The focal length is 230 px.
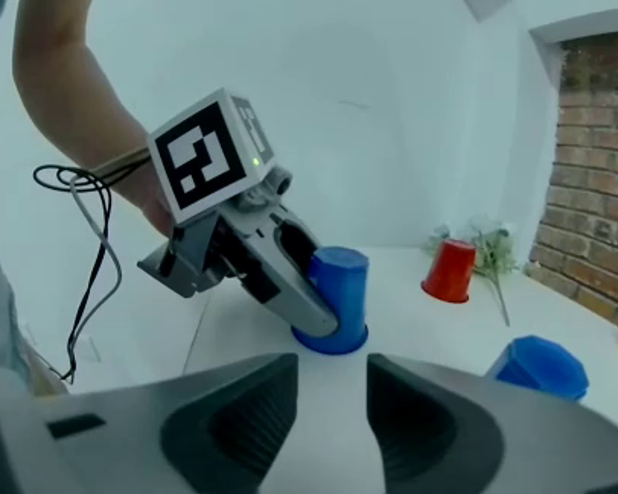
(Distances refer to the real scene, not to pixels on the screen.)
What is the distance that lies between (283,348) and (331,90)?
510mm

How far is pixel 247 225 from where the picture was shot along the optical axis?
6.13 inches

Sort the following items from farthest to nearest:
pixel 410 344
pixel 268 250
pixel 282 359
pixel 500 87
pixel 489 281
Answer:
pixel 500 87 > pixel 489 281 > pixel 410 344 > pixel 268 250 > pixel 282 359

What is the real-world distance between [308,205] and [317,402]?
0.431 meters

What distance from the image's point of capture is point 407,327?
228 millimetres

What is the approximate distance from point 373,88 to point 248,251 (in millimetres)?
518

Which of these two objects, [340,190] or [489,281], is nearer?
[489,281]

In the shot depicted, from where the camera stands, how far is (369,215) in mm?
560

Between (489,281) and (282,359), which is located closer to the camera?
(282,359)

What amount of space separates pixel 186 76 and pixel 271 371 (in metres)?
0.555

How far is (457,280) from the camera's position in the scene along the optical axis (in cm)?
26.9

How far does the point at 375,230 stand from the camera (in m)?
0.576

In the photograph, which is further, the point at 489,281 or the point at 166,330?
the point at 489,281

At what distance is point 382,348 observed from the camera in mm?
197

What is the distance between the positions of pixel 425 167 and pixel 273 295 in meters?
0.565

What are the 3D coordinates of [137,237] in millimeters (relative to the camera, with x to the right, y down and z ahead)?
(-389, -19, 463)

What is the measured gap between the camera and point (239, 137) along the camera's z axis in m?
0.125

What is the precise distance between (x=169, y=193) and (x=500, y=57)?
79.9cm

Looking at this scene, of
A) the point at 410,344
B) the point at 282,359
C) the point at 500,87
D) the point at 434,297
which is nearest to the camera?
the point at 282,359

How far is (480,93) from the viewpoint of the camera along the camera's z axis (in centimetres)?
46.6

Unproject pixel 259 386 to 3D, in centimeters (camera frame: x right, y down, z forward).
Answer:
(-1.9, 5.3, 7.9)

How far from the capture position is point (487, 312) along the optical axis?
0.831 ft

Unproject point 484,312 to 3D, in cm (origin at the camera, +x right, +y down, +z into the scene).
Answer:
(23.5, 9.1, 25.3)
